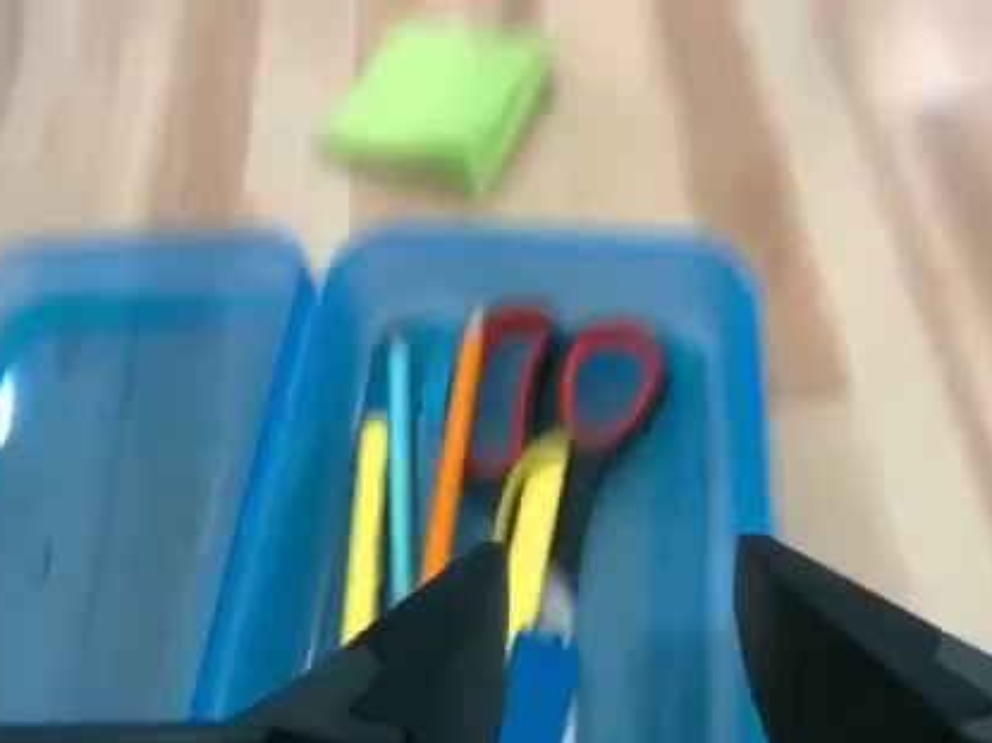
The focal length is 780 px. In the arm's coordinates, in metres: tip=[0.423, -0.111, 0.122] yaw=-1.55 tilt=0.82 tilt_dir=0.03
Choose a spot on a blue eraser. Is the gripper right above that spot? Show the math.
Blue eraser: at (543, 658)
Spot straight below the gripper: (588, 705)
Offset right in the image ≈ -0.013 m
Offset up in the image ≈ 0.011 m
Image right, in the arm's axes = (cos(yaw), sin(yaw)) = (cos(-1.55), sin(-1.55)) = (0.021, -1.000)
Image up, in the arm's axes = (-sin(yaw), cos(yaw)) = (1.000, 0.021)
Move = offset right × image right + offset up × image up = -0.013 × (0.021, -1.000) + 0.011 × (1.000, 0.021) = (0.011, 0.013) m
Target = tip + move = (0.423, -0.111) + (0.011, 0.013) = (0.434, -0.098) m
Length of the move = √(0.011² + 0.013²) = 0.017 m
Lined up (within 0.02 m)? 0.017 < 0.02, so yes
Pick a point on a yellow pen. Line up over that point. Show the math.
Yellow pen: at (362, 576)
Spot straight below the gripper: (588, 705)
Offset right in the image ≈ -0.067 m
Offset up in the image ≈ 0.036 m
Image right, in the arm's axes = (cos(yaw), sin(yaw)) = (cos(-1.55), sin(-1.55)) = (0.021, -1.000)
Image up, in the arm's axes = (-sin(yaw), cos(yaw)) = (1.000, 0.021)
Move = offset right × image right + offset up × image up = -0.067 × (0.021, -1.000) + 0.036 × (1.000, 0.021) = (0.035, 0.068) m
Target = tip + move = (0.423, -0.111) + (0.035, 0.068) = (0.458, -0.043) m
Length of the move = √(0.035² + 0.068²) = 0.076 m
Already lined up (within 0.02 m)? 0.076 ≥ 0.02, so no
